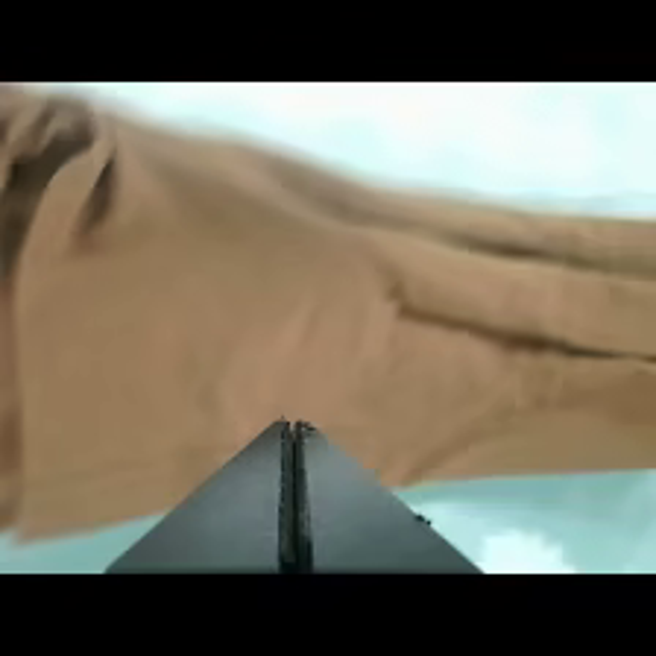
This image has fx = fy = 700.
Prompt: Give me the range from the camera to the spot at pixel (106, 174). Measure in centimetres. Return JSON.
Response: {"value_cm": 30.8}

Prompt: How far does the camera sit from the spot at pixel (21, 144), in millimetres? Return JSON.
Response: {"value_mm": 290}

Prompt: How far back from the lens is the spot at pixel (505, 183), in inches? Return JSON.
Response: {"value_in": 17.9}

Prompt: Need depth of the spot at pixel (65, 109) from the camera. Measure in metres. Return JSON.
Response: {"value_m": 0.301}

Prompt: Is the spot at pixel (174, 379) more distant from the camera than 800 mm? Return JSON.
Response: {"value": false}

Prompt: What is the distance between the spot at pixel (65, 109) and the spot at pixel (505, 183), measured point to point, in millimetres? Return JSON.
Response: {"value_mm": 277}

